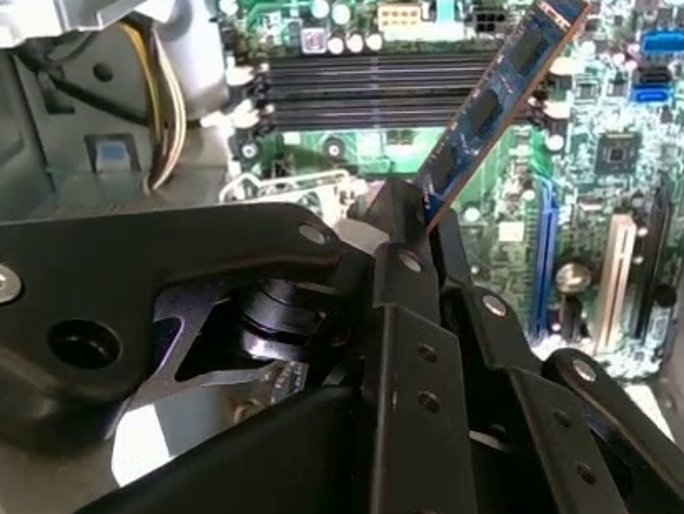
- How far is the surface at (x=27, y=157) from me, looking through this camera? Roughly is fine.
- 352 millimeters
- How far is the surface at (x=573, y=308) from me, looking through this camera? Roughly is fine.
- 380 millimeters
- How far is the surface at (x=441, y=120) from me, looking through this camera? Roughly is fine.
- 321 millimeters
- How far is the surface at (x=322, y=37) from me, looking through this camera? Roughly is fine.
- 302 millimeters
- How far is the surface at (x=112, y=125) from me, looking through this camera? Roughly is fine.
- 353 millimeters
- How far is the surface at (x=322, y=44) from me, looking through this camera? Roughly is fine.
- 304 millimeters
- How long would a straight line from the surface at (x=322, y=37) to the surface at (x=322, y=44) be? Roughly is fine.
- 3 millimeters
